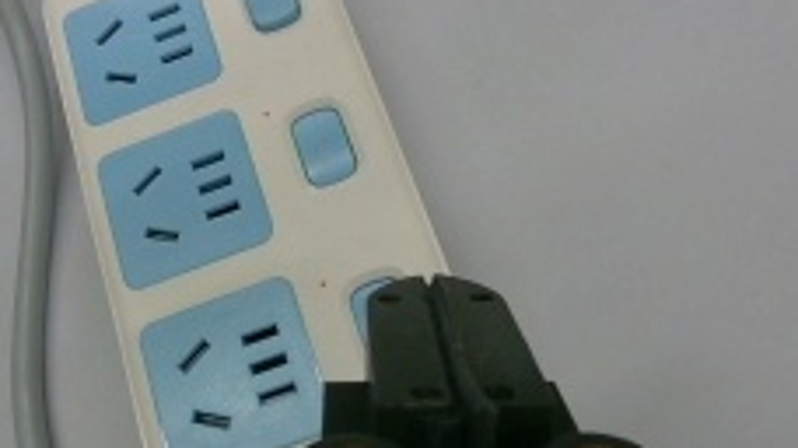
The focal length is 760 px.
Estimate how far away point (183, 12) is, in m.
0.181
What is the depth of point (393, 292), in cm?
12.0
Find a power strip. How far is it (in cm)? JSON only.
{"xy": [250, 197], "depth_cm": 16.5}
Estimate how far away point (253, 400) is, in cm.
15.2
